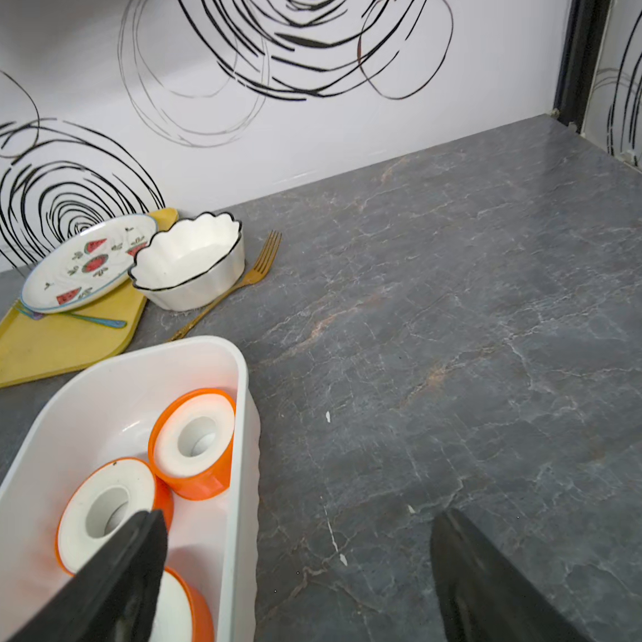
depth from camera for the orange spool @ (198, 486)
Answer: approximately 25.0 cm
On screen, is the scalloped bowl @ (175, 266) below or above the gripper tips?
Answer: above
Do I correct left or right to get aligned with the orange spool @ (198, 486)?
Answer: left
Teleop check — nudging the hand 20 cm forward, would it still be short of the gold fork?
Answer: yes
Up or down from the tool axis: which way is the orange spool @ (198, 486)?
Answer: down
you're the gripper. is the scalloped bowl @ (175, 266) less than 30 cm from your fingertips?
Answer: no
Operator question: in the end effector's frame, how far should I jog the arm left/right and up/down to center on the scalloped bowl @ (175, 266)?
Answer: 16.1 cm to the left; 7.6 cm down
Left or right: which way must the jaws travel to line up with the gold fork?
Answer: left
